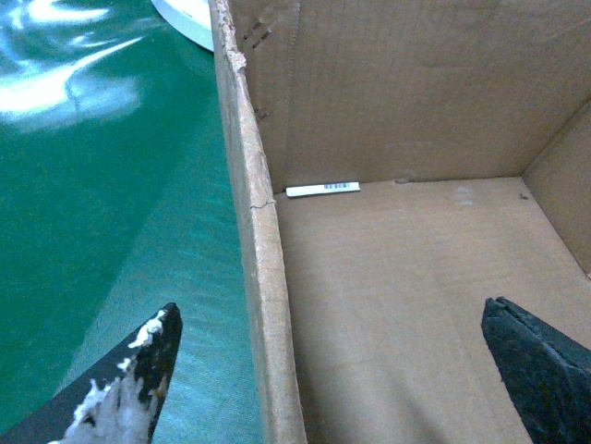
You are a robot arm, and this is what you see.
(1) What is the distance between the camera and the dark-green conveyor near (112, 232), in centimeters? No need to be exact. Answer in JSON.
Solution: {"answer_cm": 33}
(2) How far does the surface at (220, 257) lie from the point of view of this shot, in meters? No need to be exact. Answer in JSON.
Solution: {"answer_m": 0.32}
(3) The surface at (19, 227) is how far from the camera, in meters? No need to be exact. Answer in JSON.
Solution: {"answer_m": 0.32}
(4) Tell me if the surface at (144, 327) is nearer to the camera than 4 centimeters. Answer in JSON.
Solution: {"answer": false}
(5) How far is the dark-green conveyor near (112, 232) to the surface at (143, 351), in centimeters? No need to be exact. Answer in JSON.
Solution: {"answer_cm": 28}
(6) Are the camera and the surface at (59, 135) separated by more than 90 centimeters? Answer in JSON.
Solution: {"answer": false}
